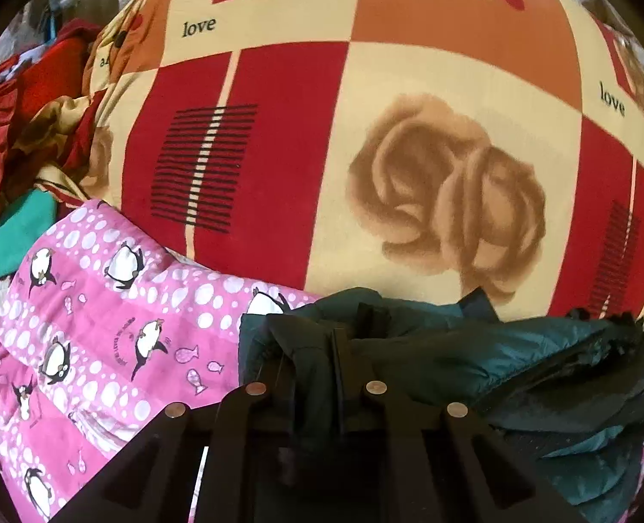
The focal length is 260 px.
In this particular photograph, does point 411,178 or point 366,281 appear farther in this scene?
point 366,281

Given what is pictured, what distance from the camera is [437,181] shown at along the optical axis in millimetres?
202

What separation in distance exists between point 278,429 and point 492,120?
26.6 cm

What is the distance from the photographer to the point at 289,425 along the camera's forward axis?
2.60 inches

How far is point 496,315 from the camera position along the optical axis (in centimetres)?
19.7

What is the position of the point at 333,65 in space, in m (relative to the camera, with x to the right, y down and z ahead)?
(0.012, -0.187, 0.200)

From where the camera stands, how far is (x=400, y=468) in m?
0.045

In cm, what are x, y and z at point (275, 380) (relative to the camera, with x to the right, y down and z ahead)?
(-1.6, 4.2, 8.5)

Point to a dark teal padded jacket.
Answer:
(488, 359)

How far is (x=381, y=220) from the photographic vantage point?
0.221 metres

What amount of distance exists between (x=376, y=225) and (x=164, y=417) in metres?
0.204

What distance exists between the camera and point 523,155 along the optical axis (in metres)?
0.176

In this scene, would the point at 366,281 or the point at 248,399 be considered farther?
the point at 366,281

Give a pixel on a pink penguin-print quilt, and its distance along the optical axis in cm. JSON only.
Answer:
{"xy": [94, 325], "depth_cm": 18.4}

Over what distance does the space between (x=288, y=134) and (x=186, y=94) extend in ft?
0.513

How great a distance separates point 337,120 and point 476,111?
12.9 centimetres

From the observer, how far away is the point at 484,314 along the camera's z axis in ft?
0.655

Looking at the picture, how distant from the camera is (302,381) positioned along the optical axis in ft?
0.294
